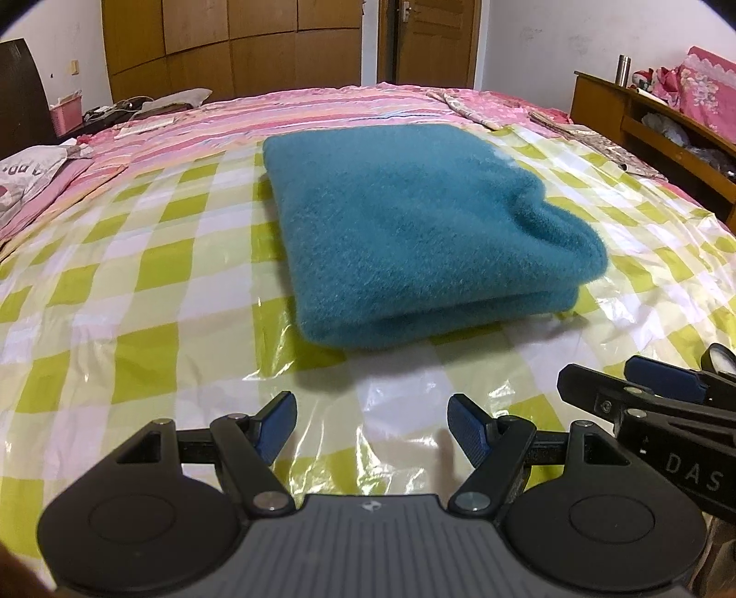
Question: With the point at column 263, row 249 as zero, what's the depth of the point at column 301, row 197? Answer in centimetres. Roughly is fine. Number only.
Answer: -6

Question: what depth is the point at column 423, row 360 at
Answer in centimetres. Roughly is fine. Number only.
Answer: 21

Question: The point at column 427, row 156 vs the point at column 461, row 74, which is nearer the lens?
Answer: point at column 427, row 156

